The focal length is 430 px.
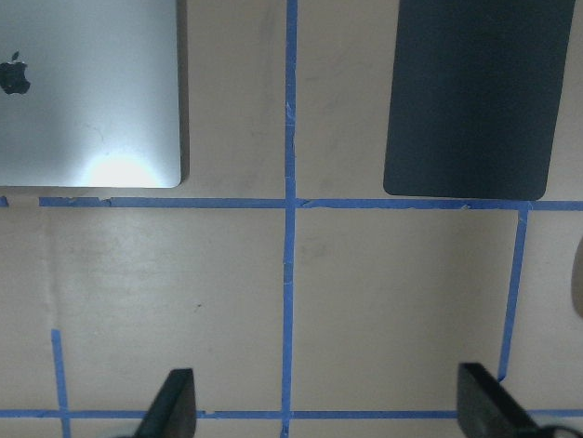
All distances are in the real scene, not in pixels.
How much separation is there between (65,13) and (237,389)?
0.409m

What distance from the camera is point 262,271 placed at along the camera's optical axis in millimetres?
445

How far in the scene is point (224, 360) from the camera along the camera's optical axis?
0.465 m

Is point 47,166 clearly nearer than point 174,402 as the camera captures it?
No

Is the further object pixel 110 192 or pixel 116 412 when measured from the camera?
pixel 116 412

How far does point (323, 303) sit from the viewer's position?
453 mm

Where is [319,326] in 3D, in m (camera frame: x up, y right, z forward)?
(-0.115, 0.030, 0.458)

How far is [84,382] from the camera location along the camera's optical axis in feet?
1.536

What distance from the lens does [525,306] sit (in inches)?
17.95

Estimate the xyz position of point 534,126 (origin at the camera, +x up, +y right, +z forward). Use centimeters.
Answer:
(9.0, 23.6, 41.5)

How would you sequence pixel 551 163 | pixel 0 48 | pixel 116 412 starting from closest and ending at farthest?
pixel 0 48 → pixel 551 163 → pixel 116 412

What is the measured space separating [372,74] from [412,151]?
83 mm

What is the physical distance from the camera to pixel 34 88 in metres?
0.399

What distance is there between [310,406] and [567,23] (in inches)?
18.30

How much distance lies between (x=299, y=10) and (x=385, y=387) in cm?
39.7

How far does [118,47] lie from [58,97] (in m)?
0.074

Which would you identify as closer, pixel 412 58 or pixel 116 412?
pixel 412 58

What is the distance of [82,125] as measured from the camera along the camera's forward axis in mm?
407

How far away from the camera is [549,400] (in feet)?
1.574

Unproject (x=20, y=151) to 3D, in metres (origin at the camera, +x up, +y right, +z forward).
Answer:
(0.065, -0.258, 0.410)

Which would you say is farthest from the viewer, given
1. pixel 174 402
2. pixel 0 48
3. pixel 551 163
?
pixel 551 163

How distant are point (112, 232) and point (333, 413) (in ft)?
1.009

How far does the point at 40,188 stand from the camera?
424 millimetres
